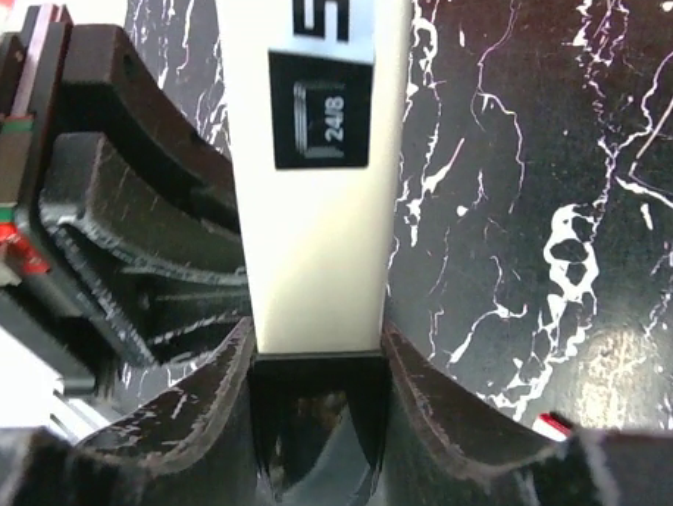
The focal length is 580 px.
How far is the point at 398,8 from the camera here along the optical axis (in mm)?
78

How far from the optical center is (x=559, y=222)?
0.878 ft

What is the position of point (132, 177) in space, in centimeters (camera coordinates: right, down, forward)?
(-4.8, -1.8, 13.4)

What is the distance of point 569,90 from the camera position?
0.271 meters

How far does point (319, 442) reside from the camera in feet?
0.367

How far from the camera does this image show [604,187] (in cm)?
25.5

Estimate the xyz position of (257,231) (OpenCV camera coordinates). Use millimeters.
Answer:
(-13, -3, 95)

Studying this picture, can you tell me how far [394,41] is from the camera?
8.0 cm

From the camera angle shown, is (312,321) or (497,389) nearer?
(312,321)

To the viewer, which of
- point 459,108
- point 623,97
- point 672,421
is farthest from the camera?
point 459,108

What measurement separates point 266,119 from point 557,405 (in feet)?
0.739

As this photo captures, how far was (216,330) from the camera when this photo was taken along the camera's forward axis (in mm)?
190

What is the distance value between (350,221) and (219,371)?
0.124 feet

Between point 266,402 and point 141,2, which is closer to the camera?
point 266,402

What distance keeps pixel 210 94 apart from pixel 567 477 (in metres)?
0.499

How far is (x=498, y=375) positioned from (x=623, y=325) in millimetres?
64

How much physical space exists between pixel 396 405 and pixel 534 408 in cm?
20.2

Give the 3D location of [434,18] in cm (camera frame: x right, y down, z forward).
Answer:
(5.6, -13.4, 33.2)

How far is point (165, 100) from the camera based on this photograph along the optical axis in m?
0.159

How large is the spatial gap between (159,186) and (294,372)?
8.3 centimetres

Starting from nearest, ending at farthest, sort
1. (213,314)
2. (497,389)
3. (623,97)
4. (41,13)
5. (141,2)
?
1. (41,13)
2. (213,314)
3. (623,97)
4. (497,389)
5. (141,2)

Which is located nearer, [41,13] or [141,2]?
[41,13]

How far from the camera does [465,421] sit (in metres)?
0.083
